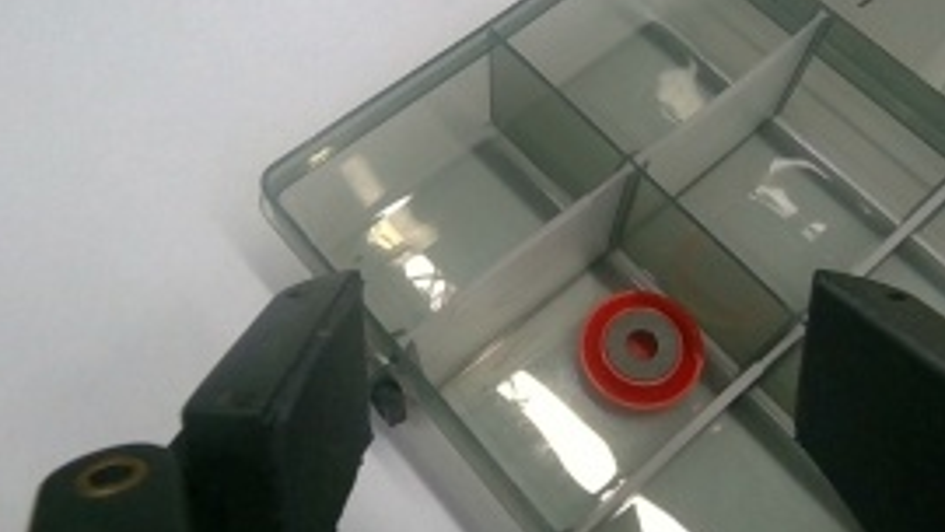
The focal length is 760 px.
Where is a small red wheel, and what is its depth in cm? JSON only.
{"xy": [642, 334], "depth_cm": 18.3}
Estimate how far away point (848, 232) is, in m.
0.201
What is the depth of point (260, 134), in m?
0.212
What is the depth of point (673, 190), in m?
0.199
